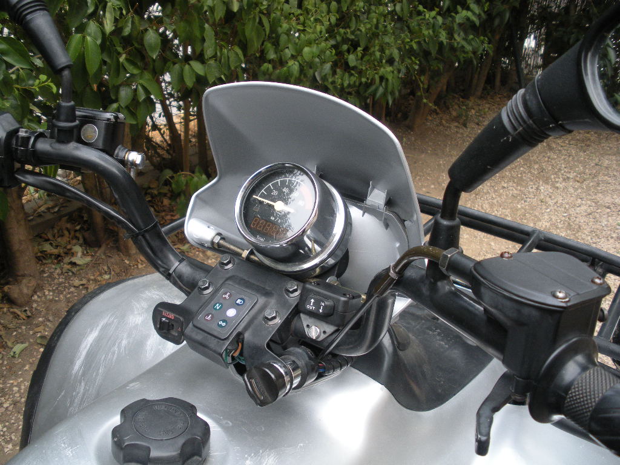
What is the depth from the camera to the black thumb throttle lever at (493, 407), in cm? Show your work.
Edge pixels: (511, 373), (475, 452)
Real span across the view ~ 4.8 cm
Span in the image = sqrt((511 - 475)**2 + (452 - 373)**2) = 87 px
Focal length ~ 640 px
Distance from the camera = focal length * real span / span in the image = 640 * 4.8 / 87 = 35.3 cm
